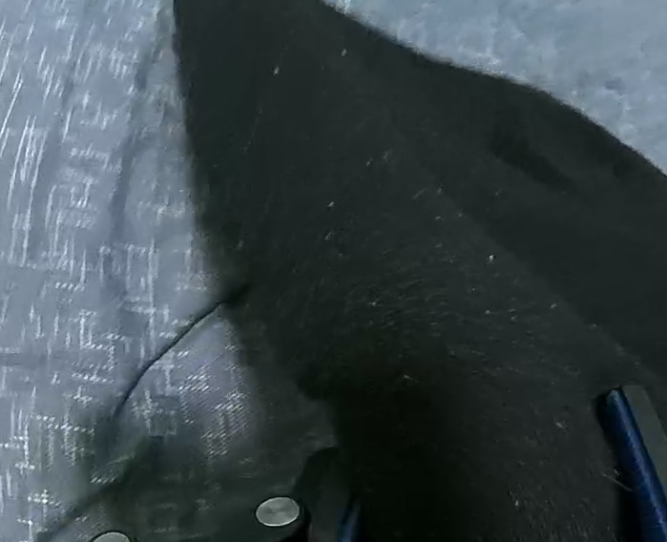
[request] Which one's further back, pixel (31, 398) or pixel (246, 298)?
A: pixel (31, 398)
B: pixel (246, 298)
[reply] B
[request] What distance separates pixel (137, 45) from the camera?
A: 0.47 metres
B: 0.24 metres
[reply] B
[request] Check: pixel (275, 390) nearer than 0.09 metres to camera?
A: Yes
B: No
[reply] B
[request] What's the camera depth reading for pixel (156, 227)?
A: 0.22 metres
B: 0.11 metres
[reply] A
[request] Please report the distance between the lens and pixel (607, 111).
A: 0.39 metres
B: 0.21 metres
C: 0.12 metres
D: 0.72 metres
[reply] A
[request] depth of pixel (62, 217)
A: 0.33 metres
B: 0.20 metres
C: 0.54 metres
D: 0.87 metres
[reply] B
